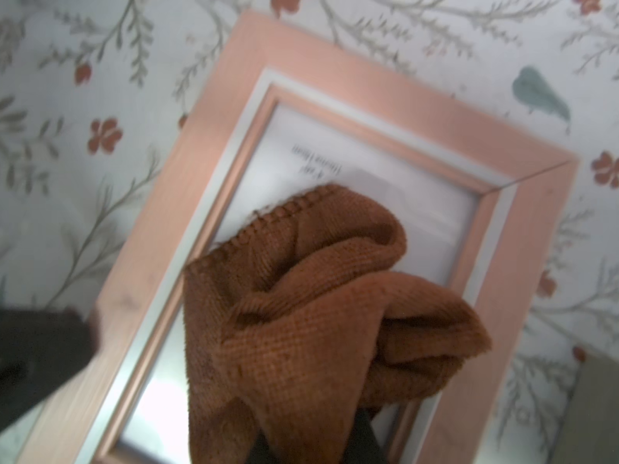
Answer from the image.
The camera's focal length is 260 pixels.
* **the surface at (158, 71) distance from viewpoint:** 0.125 m
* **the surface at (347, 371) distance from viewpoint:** 0.071 m
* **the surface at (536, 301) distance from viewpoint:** 0.115 m
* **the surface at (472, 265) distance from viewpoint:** 0.110 m
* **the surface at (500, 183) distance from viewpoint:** 0.113 m
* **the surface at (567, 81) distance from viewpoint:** 0.123 m
